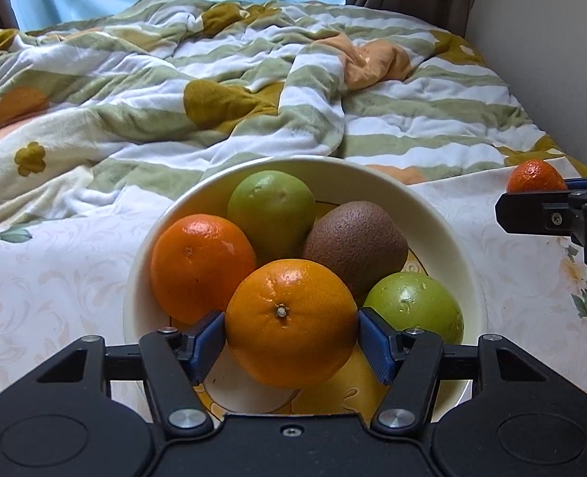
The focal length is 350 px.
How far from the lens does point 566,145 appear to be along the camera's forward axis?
695 millimetres

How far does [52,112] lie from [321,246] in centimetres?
66.5

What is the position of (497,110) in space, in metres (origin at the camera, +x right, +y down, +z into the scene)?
(0.443, -0.277, 0.641)

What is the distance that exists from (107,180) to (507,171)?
531mm

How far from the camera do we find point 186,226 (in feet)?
0.563

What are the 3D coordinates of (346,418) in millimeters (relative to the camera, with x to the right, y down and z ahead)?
(10, 35, 62)

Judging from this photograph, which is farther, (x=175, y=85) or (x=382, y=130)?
(x=382, y=130)

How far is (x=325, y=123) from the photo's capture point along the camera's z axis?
51.8cm

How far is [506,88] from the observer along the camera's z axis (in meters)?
0.683

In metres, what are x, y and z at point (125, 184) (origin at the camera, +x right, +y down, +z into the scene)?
(-0.248, -0.079, 0.477)

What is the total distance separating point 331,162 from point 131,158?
0.413 metres

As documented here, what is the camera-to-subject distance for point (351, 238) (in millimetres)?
183

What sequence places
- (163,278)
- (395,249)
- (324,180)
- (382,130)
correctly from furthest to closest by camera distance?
(382,130)
(324,180)
(395,249)
(163,278)

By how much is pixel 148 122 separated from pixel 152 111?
0.066 ft

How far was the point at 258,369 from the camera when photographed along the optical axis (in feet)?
0.423

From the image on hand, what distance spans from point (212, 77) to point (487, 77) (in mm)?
649

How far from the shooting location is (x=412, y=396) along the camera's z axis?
0.068 m

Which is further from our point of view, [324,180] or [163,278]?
[324,180]

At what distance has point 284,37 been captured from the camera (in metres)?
0.732

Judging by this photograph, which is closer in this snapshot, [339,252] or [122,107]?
[339,252]

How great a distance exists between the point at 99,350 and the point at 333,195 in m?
0.182

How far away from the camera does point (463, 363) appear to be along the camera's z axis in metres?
0.089

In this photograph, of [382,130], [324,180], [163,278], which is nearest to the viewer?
[163,278]
